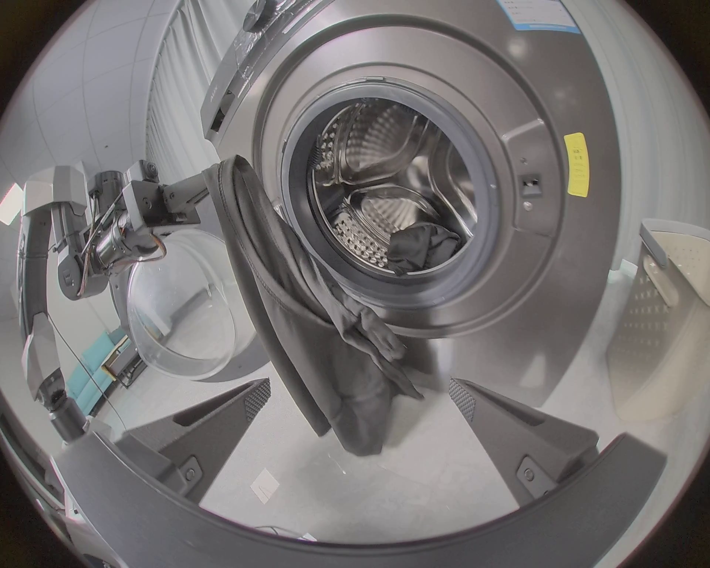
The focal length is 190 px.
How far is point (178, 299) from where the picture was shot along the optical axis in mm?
298

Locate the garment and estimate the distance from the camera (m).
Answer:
(296, 296), 0.188 m

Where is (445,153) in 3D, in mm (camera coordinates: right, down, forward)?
(205, -299, 367)

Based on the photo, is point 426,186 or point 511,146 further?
point 426,186

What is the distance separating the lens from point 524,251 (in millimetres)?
166

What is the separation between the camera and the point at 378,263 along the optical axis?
45.0 cm

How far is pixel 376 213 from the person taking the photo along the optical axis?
588 mm

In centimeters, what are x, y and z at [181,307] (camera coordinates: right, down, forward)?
(-35.4, 5.0, 30.4)

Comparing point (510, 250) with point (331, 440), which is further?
point (331, 440)

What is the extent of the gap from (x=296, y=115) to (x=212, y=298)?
1.163 feet

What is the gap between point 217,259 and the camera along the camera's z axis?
1.023 feet

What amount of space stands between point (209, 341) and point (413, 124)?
2.234 ft

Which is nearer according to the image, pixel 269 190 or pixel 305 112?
pixel 305 112

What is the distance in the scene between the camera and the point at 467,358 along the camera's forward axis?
30.8 cm

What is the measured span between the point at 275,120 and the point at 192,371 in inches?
20.52

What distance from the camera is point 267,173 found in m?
0.304

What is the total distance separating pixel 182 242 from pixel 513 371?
2.114 feet

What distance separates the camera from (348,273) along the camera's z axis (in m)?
0.391
